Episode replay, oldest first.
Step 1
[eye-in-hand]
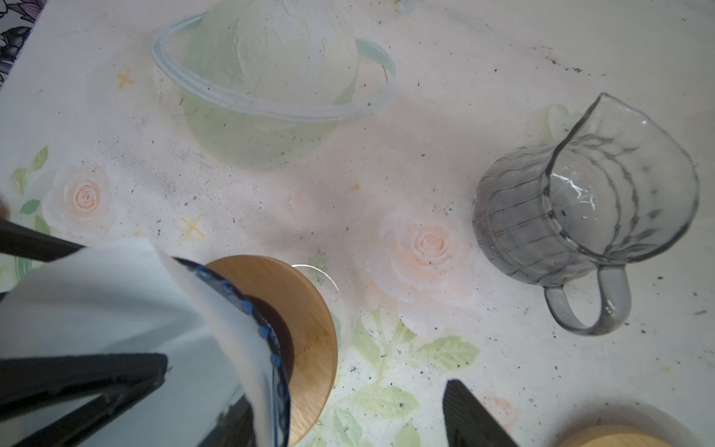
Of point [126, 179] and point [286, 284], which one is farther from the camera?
Point [126, 179]

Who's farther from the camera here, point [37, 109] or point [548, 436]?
Point [37, 109]

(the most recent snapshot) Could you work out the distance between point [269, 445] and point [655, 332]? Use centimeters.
Approx. 31.1 cm

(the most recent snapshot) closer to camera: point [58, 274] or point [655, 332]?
Point [58, 274]

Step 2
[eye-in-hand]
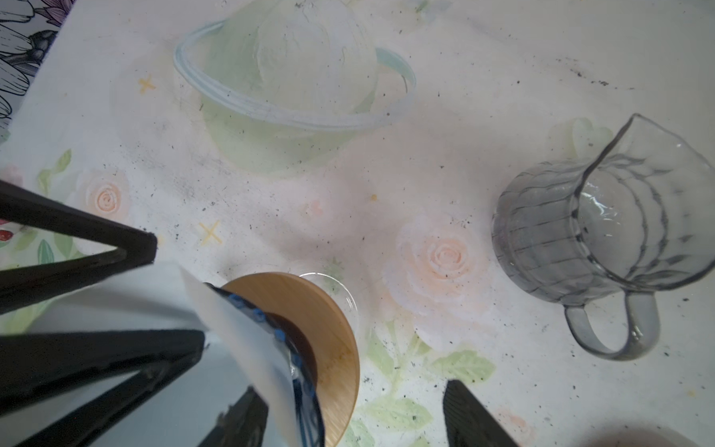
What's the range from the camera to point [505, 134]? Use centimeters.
Approx. 25.5 cm

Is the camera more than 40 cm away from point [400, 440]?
No

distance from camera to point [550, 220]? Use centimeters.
Approx. 17.4 cm

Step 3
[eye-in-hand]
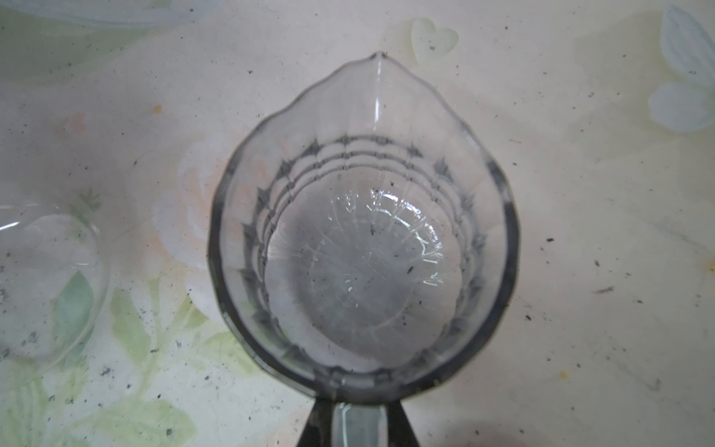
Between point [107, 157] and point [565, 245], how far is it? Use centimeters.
Approx. 30.1 cm

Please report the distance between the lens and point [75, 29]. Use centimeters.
Approx. 21.5 cm

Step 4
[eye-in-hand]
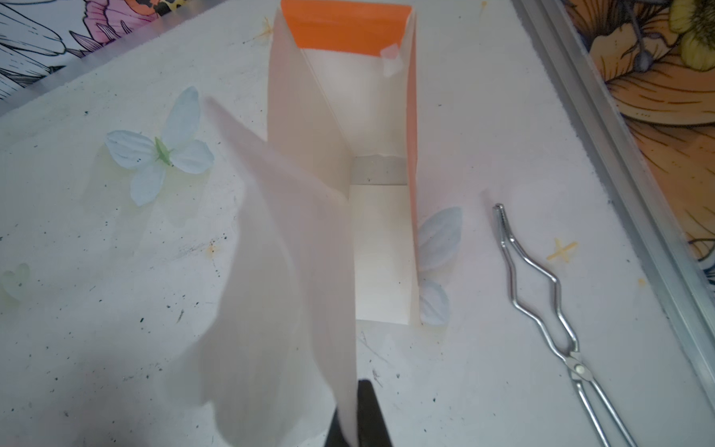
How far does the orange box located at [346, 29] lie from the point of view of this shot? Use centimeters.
Approx. 10.7 cm

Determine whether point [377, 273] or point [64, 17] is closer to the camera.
Point [377, 273]

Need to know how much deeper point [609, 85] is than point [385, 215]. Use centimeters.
Approx. 4.2 cm

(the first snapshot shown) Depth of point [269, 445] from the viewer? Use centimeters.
Approx. 7.9 cm

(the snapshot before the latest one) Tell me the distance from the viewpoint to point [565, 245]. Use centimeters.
Approx. 15.6 cm

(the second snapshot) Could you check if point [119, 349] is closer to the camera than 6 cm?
No

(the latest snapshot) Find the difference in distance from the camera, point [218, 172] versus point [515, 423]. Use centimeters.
Approx. 6.5 cm

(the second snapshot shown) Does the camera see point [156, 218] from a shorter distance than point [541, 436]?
No

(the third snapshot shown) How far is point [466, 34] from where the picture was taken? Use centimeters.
Approx. 19.3 cm

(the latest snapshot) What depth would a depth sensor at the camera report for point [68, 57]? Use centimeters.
Approx. 31.2 cm

